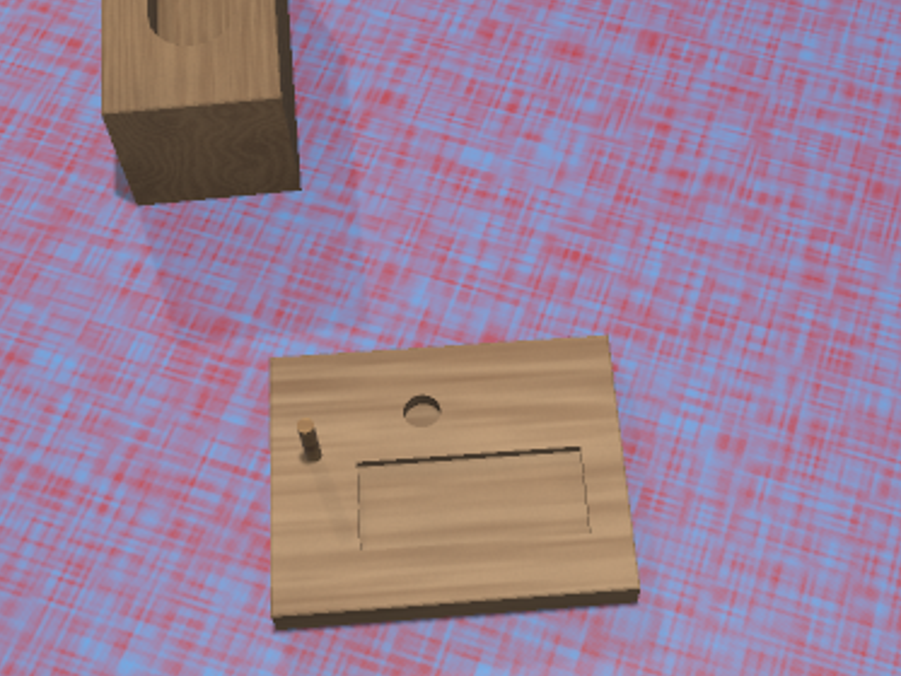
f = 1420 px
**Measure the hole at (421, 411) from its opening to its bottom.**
5 mm

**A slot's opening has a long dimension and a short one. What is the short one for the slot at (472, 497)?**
24 mm

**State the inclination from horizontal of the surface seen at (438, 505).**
0°

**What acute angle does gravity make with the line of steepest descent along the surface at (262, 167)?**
0°

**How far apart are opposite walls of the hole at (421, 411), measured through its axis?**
10 mm

